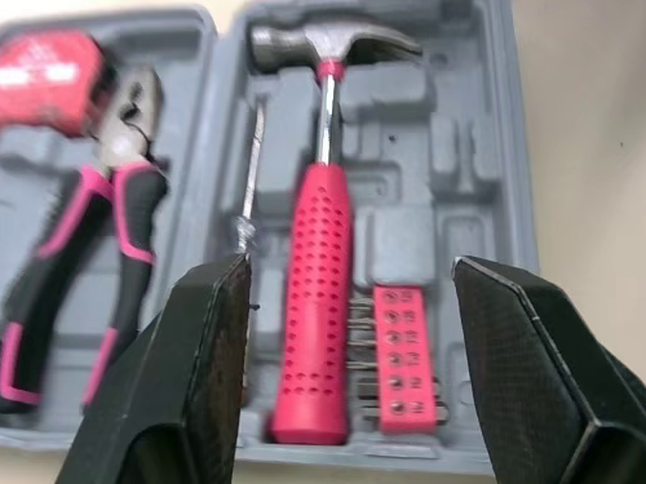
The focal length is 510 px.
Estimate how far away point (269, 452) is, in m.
0.150
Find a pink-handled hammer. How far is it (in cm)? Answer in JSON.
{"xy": [317, 266], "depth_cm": 17.3}
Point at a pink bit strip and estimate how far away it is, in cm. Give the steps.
Pixel: (401, 355)
Opposite edges: (401, 286), (409, 433)
Span in pixels = √((409 - 401)² + (433 - 286)²) = 147 px
Actual span ≈ 4.7 cm
Depth = focal length · actual span / span in pixels = 510 · 4.7 / 147 = 16.3 cm
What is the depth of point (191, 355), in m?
0.063
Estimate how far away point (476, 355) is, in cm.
9.6
